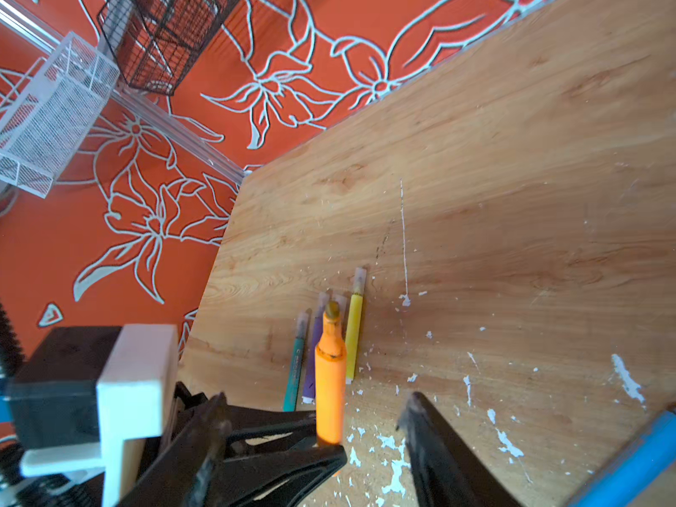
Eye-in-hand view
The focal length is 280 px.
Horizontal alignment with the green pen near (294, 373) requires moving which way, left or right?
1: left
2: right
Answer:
1
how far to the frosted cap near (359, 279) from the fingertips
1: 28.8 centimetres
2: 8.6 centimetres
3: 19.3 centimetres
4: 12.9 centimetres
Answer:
1
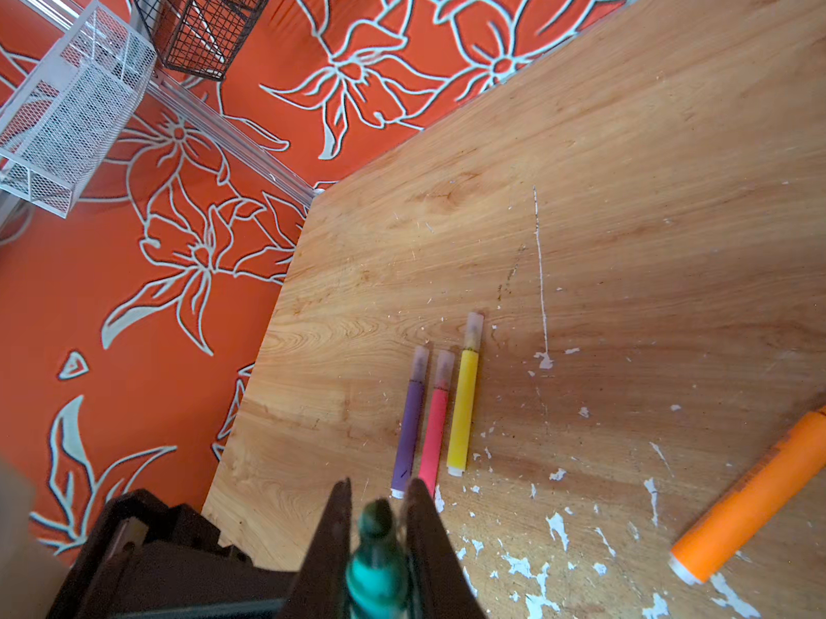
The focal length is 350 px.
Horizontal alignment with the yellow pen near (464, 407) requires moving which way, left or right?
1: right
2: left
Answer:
1
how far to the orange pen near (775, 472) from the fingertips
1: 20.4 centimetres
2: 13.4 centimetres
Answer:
1
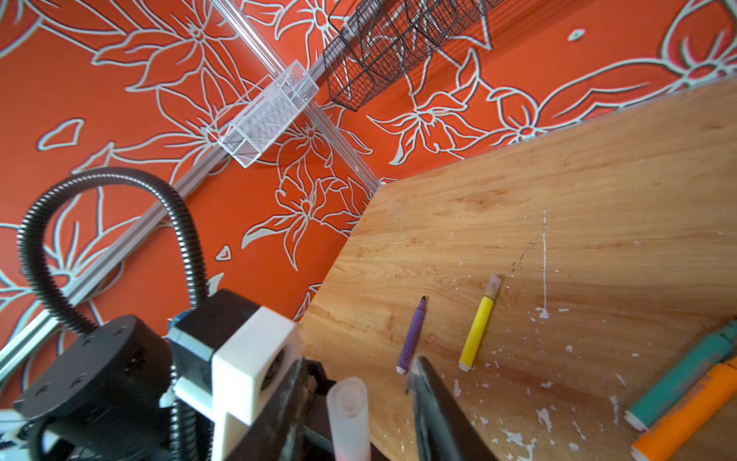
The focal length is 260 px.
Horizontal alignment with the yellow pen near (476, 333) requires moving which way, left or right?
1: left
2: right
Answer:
2
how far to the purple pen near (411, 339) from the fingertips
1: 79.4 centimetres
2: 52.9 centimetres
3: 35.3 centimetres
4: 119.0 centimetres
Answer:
3
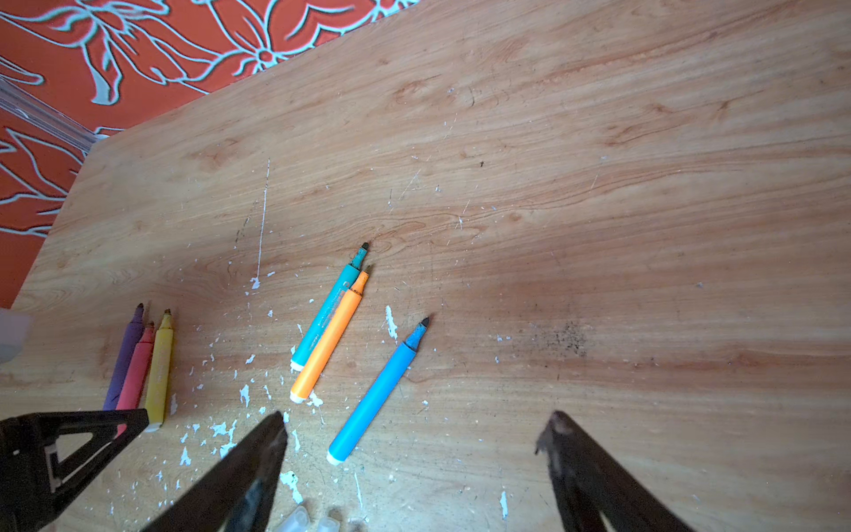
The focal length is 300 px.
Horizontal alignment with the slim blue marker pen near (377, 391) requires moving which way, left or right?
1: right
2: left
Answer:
2
